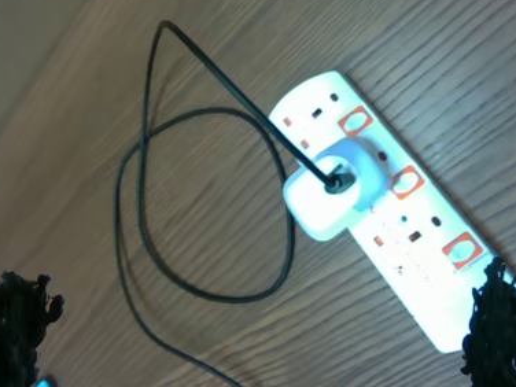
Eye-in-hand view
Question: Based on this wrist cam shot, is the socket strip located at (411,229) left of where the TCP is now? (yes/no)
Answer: no

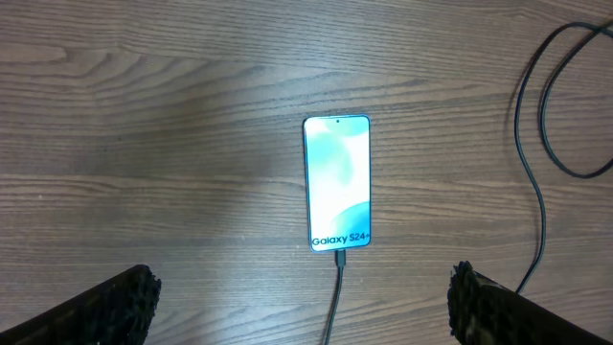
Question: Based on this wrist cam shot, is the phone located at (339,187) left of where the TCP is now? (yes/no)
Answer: no

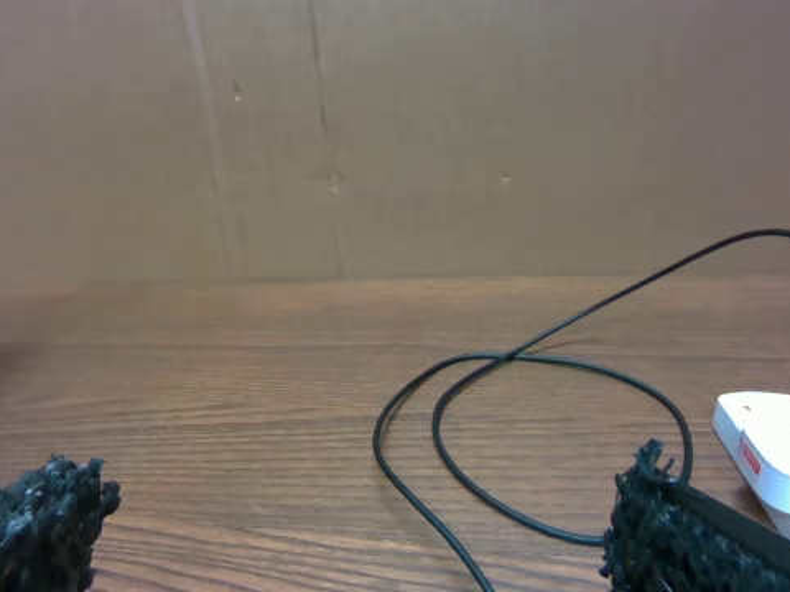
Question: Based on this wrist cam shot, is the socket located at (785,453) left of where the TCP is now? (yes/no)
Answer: no

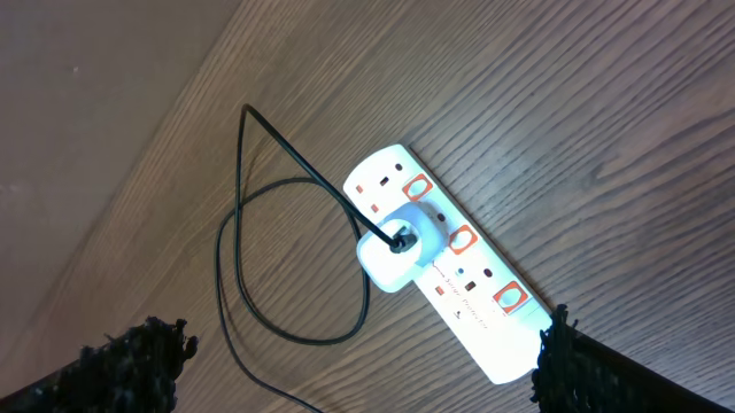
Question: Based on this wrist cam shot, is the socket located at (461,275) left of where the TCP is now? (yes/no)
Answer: no

